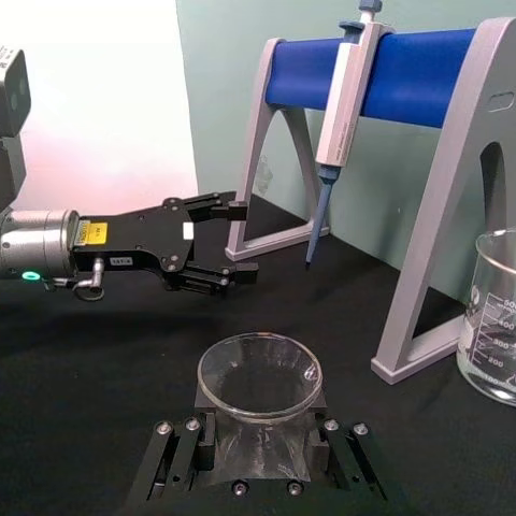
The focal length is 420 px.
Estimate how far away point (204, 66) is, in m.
0.876
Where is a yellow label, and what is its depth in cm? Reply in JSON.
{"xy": [95, 231], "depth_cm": 34.6}
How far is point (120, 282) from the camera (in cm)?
54.1
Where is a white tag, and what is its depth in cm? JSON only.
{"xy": [186, 229], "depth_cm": 35.4}
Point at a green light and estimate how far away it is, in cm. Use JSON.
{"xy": [30, 275], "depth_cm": 33.7}
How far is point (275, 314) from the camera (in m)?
0.461
